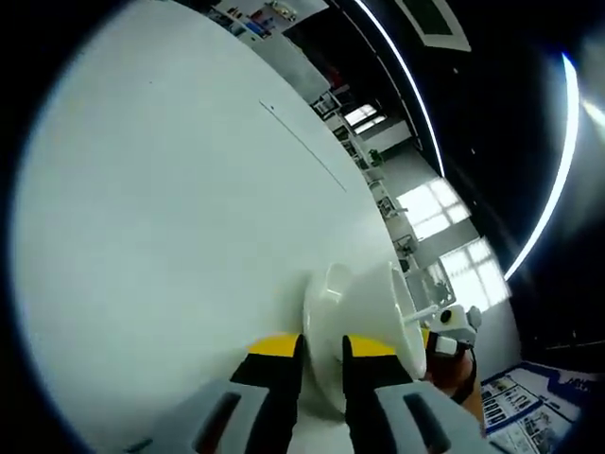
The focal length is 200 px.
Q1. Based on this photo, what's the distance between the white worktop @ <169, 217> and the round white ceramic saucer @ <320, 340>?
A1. 0.130 m

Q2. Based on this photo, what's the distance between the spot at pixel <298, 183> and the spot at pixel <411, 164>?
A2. 6.415 m

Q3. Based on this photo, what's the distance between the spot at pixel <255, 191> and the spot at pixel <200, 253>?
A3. 0.091 m

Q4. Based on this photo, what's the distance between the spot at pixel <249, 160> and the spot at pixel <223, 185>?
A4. 0.061 m

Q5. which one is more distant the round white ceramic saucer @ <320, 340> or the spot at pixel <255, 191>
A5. the spot at pixel <255, 191>

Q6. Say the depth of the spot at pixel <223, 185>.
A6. 0.140 m

